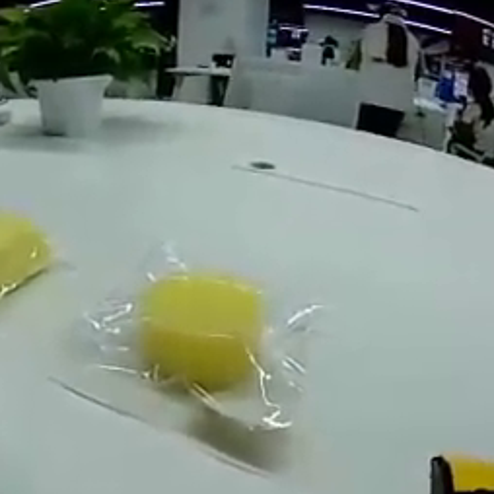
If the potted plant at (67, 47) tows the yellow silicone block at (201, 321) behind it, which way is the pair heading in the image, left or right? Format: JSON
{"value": "left"}
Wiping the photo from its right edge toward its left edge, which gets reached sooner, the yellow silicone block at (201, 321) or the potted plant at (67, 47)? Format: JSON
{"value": "the yellow silicone block"}
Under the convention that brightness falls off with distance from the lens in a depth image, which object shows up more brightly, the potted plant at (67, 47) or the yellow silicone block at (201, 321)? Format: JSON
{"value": "the yellow silicone block"}
